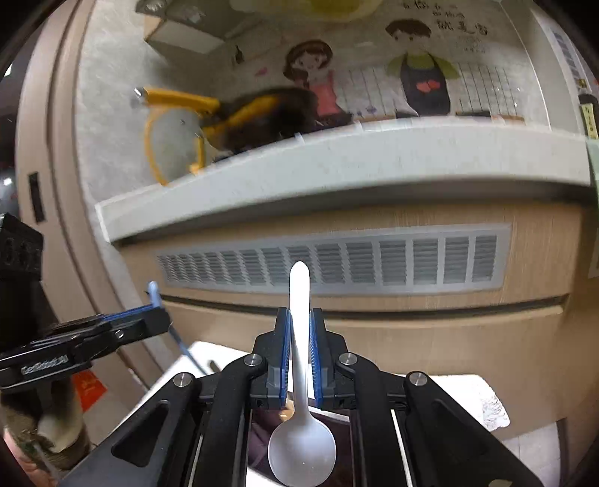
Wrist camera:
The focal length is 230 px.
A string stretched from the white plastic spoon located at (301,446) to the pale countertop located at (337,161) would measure 0.223 meters.
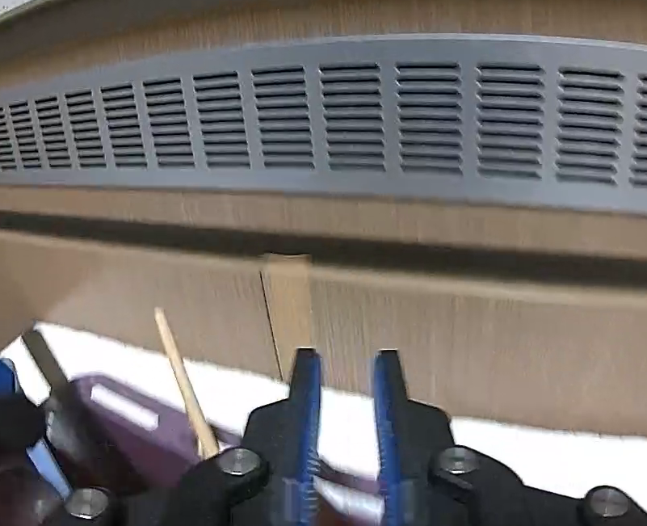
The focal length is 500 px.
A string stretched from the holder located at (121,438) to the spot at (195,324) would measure 0.168 meters.
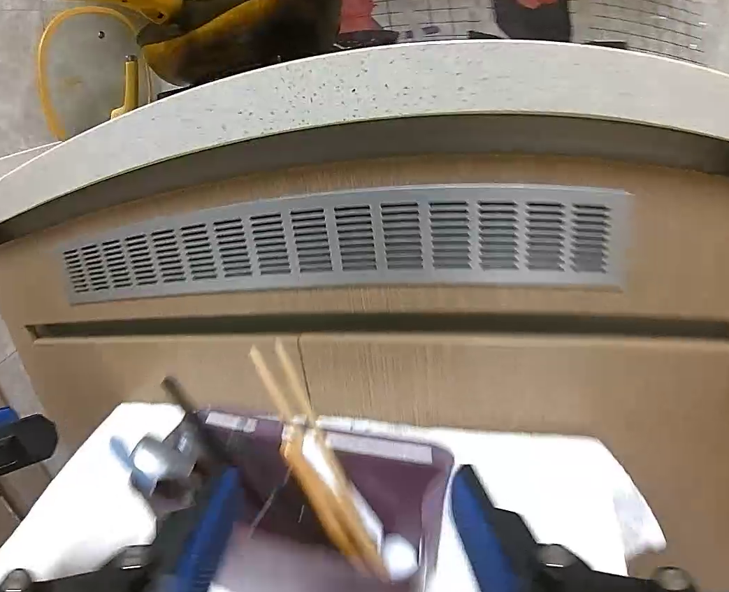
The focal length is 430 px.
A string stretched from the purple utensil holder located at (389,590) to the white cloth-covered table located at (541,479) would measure 0.208 meters.
